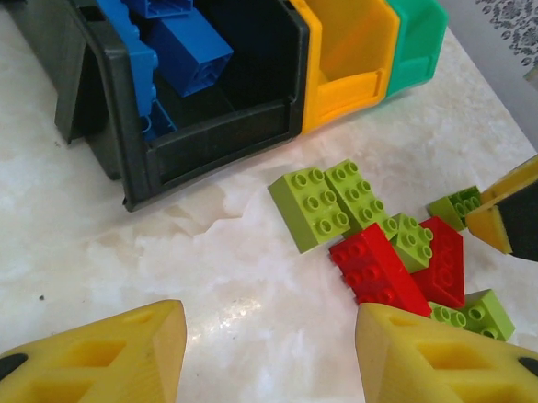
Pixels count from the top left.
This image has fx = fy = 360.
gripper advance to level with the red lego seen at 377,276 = 10.1 centimeters
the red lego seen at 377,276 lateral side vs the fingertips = right
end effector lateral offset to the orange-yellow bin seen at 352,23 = right by 6.7 centimeters
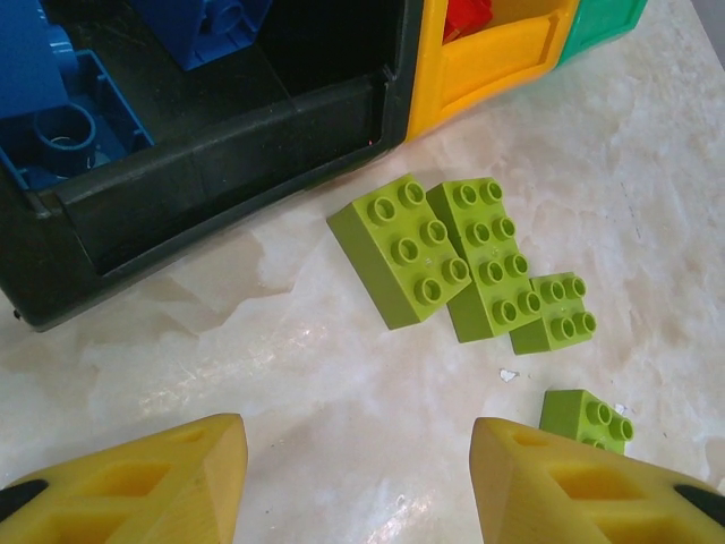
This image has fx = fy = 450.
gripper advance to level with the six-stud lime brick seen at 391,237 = 7.7 centimeters
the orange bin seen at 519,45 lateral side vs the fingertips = right
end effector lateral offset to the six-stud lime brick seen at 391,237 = right by 1.1 centimeters
